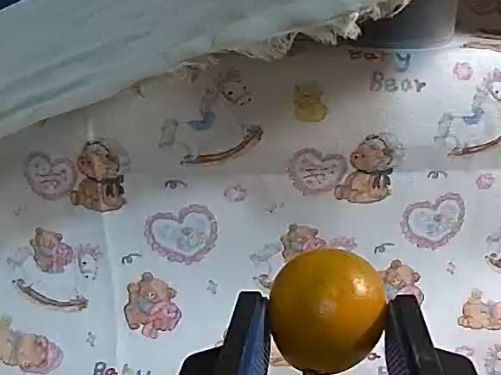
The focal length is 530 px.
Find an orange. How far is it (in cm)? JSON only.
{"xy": [326, 313], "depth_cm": 11.1}
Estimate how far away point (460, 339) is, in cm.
26.5
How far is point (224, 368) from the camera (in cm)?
9.0
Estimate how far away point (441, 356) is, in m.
0.095
